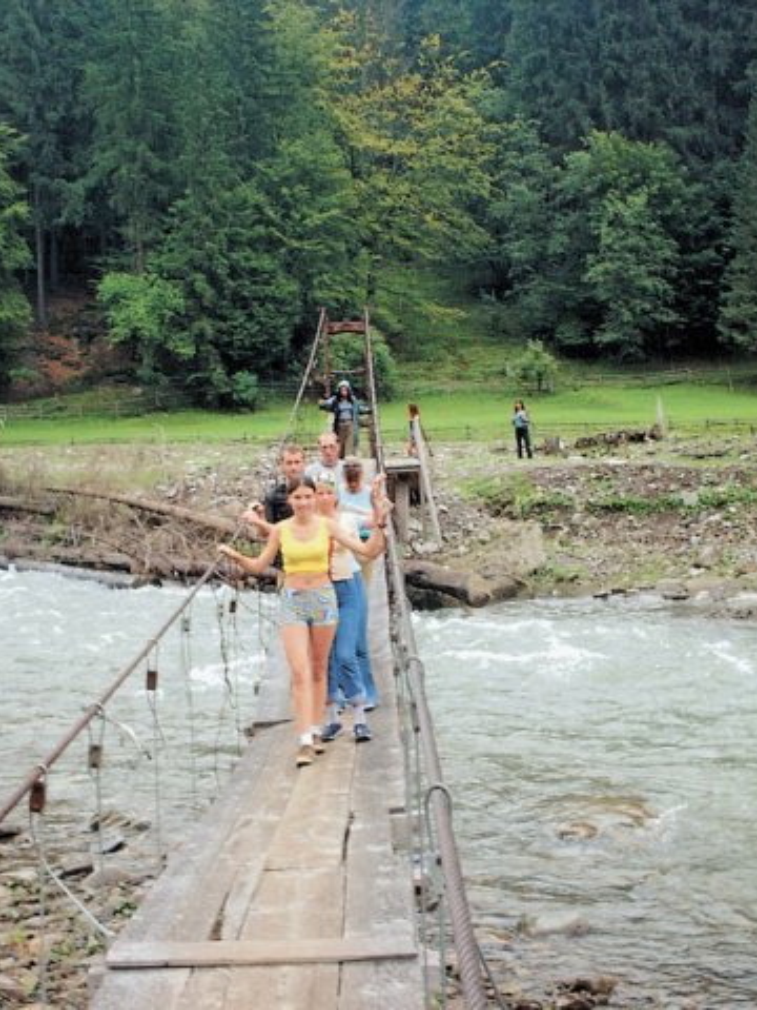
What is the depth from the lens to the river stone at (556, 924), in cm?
773.4
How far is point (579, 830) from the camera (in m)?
9.297
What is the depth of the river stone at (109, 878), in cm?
839.1
